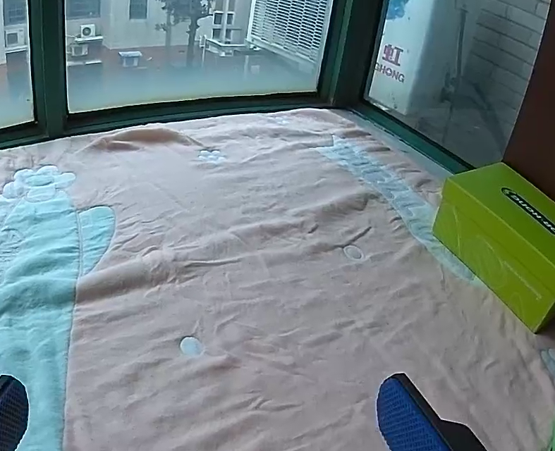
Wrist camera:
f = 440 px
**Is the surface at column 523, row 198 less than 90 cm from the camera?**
Yes.

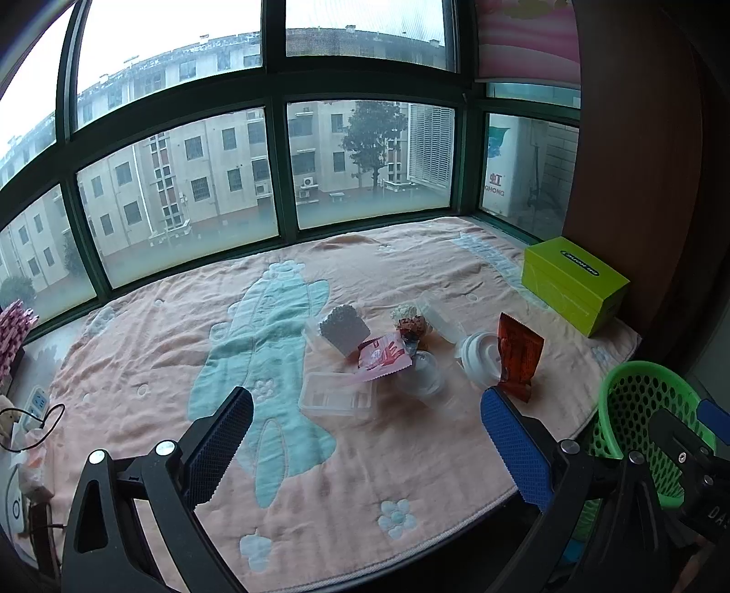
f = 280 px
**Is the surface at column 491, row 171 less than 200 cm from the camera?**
Yes.

